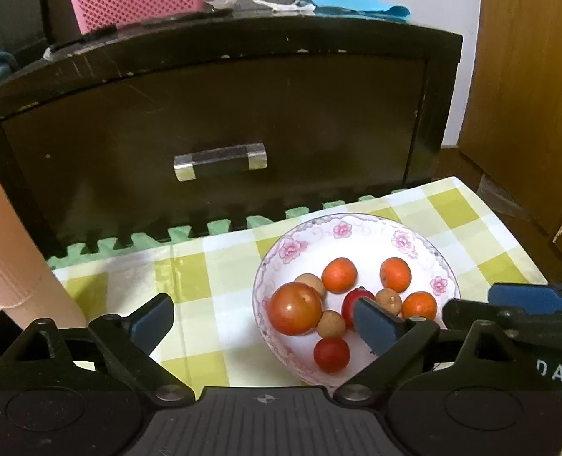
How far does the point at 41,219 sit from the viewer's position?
29.4 centimetres

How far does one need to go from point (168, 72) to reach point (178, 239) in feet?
0.597

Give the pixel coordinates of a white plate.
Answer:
(349, 224)

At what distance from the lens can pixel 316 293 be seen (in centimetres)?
24.2

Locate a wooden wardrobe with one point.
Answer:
(537, 93)

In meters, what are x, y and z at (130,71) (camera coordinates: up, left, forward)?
(0.137, 0.129, 0.224)

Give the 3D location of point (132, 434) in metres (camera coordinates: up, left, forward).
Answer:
(-0.039, 0.027, 0.044)

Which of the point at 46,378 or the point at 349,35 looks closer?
the point at 46,378

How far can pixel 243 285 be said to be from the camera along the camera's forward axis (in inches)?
11.73

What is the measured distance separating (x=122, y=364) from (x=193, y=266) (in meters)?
0.251

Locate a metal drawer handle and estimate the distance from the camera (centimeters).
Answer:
(220, 161), 29.2 centimeters

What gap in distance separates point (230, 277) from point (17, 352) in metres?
0.246

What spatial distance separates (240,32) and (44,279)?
0.259m

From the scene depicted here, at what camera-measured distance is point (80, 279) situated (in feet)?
0.965

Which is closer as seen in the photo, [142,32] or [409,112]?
[142,32]

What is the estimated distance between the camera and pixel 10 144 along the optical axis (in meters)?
0.226

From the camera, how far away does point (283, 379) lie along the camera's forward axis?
23.2 centimetres

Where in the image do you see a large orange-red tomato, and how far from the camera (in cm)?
(295, 309), 22.5 cm

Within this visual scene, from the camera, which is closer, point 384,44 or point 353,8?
point 384,44

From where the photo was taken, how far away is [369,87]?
0.946ft

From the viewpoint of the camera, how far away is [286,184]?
34.9cm
